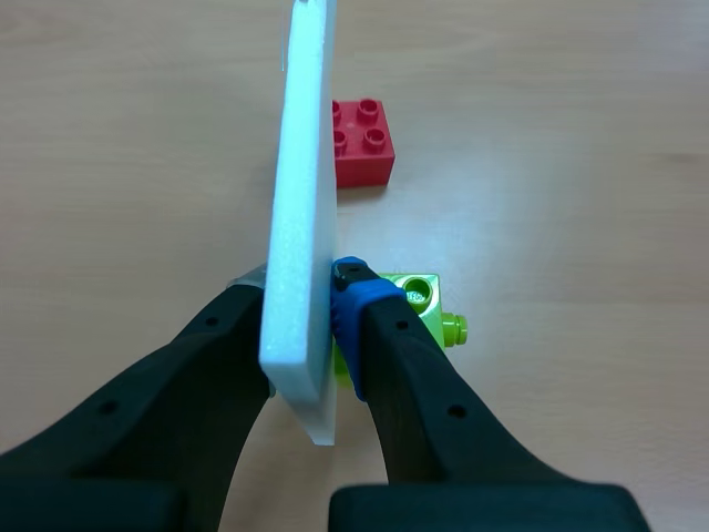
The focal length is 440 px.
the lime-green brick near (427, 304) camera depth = 127 mm
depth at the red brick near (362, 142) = 179 mm
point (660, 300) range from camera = 188 mm
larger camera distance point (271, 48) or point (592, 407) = point (271, 48)
